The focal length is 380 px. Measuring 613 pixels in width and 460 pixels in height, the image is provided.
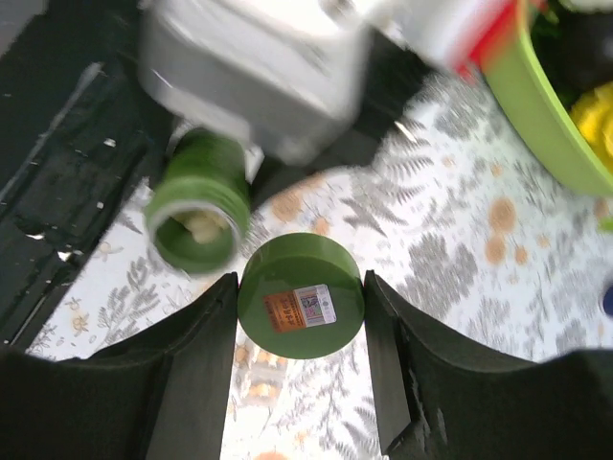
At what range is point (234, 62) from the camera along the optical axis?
2.69 inches

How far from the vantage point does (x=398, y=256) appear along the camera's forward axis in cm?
38.8

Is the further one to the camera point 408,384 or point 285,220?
point 285,220

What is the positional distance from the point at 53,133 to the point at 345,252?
27.5 cm

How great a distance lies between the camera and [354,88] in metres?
0.076

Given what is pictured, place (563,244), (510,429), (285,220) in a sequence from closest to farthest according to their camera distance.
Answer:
(510,429) < (285,220) < (563,244)

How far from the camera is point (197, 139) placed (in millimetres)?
209

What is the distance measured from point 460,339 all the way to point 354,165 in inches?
3.32

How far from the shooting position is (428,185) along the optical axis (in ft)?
1.304

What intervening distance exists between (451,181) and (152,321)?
0.328 m

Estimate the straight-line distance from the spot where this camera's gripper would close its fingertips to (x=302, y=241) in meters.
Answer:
0.018

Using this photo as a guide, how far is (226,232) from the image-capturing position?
173 mm

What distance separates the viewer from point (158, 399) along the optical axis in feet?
0.219

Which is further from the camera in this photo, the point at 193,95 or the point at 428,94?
the point at 428,94

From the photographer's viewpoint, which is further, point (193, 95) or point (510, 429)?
point (193, 95)

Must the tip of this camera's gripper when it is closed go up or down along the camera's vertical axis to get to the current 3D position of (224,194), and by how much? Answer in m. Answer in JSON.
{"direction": "up", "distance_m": 0.037}

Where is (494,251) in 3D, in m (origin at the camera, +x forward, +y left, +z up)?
(0.424, -0.213, -0.020)

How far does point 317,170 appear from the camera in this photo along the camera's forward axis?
0.179 meters

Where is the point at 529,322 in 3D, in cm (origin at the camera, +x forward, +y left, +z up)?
(44.1, -26.3, -10.4)

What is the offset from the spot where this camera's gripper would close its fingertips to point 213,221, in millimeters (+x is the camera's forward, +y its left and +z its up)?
(23, 41, 25)

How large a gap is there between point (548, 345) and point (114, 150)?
1.690 ft

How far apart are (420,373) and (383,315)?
0.118 ft

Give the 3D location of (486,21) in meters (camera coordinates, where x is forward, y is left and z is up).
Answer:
(0.068, -0.033, 0.039)

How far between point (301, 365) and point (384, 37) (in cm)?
32.5

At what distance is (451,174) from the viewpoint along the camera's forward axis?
0.406m

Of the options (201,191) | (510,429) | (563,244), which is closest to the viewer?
(510,429)

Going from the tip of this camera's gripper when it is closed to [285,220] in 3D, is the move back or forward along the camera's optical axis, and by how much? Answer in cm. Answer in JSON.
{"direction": "forward", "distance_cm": 20.2}
